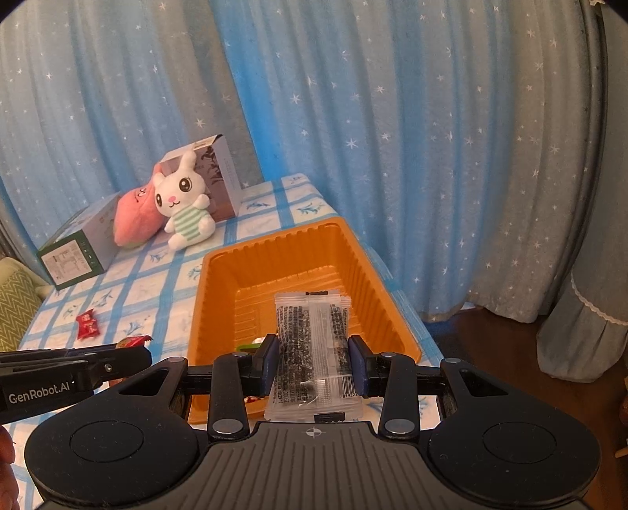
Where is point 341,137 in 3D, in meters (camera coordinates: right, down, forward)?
(0.078, -0.373, 0.754)

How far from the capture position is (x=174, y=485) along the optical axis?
0.037m

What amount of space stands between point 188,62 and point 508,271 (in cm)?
133.5

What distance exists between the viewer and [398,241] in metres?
0.921

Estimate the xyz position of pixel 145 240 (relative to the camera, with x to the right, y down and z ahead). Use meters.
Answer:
(-0.431, -0.080, 0.665)

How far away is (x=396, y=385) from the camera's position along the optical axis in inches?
3.01

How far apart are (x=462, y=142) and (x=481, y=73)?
231 millimetres

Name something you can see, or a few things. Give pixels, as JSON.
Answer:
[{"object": "clear printed snack packet", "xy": [309, 341]}]

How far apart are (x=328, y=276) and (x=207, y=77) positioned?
0.629 meters

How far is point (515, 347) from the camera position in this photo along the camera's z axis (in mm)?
1031

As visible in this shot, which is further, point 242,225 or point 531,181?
point 531,181

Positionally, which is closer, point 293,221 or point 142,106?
point 293,221

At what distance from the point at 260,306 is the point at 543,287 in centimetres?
116.0

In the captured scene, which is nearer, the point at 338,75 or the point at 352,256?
the point at 352,256

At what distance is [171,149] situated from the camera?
811 mm

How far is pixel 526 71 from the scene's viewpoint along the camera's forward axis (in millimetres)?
559

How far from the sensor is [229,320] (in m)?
0.388

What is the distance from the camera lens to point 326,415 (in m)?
0.119
